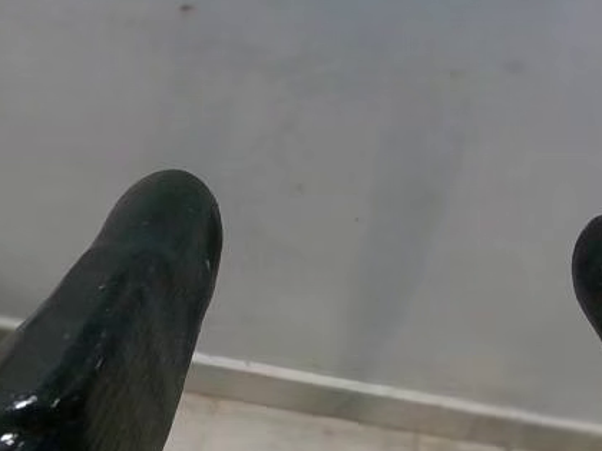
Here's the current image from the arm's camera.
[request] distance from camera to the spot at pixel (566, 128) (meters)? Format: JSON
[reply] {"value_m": 0.744}
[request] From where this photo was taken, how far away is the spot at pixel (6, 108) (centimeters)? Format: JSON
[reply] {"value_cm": 82.3}
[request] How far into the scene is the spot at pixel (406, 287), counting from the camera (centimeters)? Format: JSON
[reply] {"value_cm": 88.2}
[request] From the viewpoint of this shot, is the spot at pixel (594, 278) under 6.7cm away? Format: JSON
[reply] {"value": false}
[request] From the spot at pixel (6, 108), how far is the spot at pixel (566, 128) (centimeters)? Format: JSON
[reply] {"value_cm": 75.3}
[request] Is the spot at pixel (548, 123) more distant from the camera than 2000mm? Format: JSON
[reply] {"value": false}
